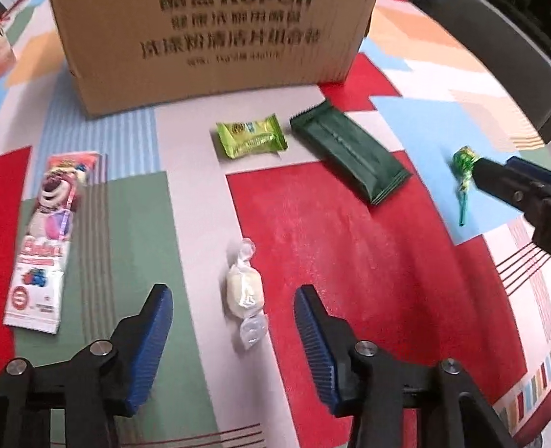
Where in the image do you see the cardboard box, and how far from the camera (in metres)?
(217, 14), 0.158 metres

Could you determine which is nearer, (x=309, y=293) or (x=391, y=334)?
(x=309, y=293)

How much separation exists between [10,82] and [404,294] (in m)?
0.422

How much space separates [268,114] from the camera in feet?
0.735

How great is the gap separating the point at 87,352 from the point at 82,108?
218 millimetres

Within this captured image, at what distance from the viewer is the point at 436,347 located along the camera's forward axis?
160mm

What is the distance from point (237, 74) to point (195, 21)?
0.195ft

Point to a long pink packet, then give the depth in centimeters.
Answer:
[51, 235], 13.9 centimeters

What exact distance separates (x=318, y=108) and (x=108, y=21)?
0.538ft

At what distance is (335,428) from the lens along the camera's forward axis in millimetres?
131

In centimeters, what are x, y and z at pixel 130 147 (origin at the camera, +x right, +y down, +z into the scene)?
(-10.1, -5.4, 18.9)

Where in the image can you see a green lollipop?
(464, 171)

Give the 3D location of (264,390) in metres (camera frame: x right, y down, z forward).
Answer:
(-0.003, 0.084, 0.136)

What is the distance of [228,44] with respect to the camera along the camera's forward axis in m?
0.182

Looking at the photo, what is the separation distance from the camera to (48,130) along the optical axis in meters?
0.184

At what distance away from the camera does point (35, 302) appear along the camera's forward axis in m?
0.121

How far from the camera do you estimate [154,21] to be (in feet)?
0.474

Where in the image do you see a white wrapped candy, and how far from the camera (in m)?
(245, 292), 0.150 m

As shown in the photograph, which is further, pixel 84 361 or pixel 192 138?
pixel 192 138

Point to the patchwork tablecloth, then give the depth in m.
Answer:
(334,235), 0.184 m

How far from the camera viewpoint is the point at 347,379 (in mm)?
70

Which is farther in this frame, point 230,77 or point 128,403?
point 230,77
